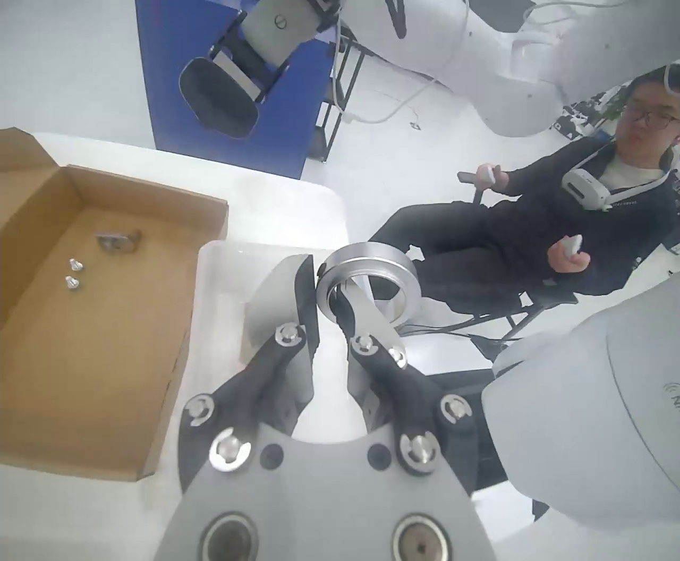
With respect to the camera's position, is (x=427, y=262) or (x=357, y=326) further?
(x=427, y=262)

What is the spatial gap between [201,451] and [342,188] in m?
1.83

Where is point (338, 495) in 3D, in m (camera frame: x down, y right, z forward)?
(0.045, 0.002, 0.052)

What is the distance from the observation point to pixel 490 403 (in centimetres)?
33.9

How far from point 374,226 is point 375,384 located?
1.64 metres

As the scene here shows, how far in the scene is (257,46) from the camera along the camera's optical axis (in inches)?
7.16

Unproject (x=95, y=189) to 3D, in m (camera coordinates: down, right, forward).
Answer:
(-0.122, -0.318, 0.326)

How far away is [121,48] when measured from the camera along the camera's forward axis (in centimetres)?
182.6

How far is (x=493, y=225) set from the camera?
2.982 ft

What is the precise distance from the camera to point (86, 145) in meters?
0.41

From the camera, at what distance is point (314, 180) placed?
1.71 meters

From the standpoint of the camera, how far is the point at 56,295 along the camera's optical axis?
0.28m

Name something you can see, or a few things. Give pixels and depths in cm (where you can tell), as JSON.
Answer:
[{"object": "small metal bracket", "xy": [118, 240], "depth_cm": 32.0}, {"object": "metal ring", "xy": [369, 279]}]

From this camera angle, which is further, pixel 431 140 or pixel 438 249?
pixel 431 140

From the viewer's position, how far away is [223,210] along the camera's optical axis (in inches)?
14.05

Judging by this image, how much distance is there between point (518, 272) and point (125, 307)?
105.1 cm

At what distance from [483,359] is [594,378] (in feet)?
2.50

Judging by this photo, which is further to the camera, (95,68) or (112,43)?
(112,43)
